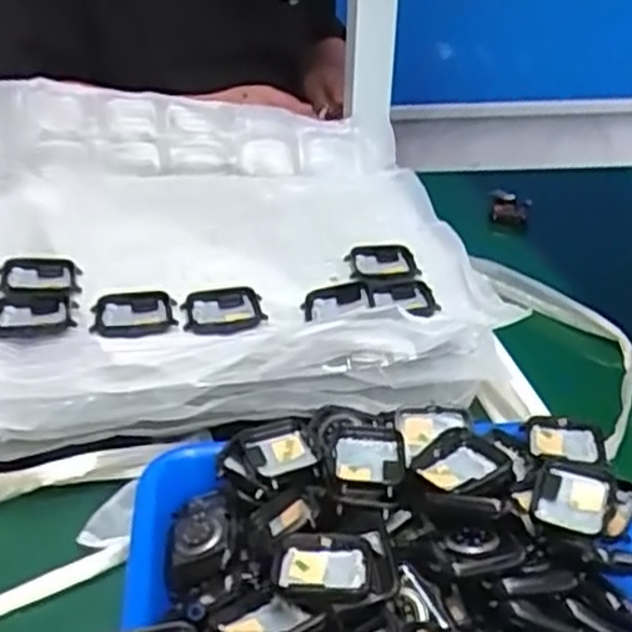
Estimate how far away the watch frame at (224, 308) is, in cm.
49.9
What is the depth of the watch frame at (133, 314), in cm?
48.9
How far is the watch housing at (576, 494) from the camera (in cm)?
40.6
